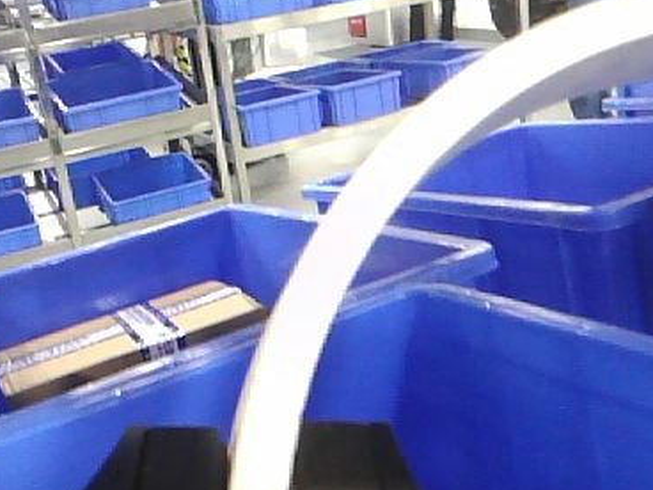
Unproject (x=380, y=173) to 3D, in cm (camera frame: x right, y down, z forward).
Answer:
(0.7, -1.0, 12.1)

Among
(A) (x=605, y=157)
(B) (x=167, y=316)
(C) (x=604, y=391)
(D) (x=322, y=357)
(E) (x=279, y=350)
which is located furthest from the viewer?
(A) (x=605, y=157)

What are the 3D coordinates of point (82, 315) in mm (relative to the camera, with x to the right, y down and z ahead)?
(-258, 75, 902)

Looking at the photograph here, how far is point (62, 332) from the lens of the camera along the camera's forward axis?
85.9cm

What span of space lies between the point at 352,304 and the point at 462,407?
0.087 meters

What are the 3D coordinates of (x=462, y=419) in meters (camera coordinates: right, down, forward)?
(0.076, 0.100, 0.512)

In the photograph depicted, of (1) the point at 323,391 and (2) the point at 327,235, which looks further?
(1) the point at 323,391

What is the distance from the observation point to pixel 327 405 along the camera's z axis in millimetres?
534

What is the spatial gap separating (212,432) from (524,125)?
1046 mm

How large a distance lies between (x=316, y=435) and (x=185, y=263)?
88.1 cm

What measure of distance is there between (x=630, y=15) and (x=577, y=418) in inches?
12.78

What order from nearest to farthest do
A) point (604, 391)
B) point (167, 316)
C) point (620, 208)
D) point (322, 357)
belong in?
point (604, 391) → point (322, 357) → point (620, 208) → point (167, 316)

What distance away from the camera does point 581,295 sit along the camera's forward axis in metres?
0.649

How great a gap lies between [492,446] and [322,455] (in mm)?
411

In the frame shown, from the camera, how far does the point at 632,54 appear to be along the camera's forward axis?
13.7 cm

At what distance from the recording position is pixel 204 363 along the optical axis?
1.593 feet

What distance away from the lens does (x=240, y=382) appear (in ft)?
1.634

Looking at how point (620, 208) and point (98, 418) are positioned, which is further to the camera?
point (620, 208)

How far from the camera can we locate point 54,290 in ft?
2.907

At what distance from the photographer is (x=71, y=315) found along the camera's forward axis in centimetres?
89.5

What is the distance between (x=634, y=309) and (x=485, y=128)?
1.785ft

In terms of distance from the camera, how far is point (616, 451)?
410 millimetres

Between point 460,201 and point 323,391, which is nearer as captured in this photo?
point 323,391
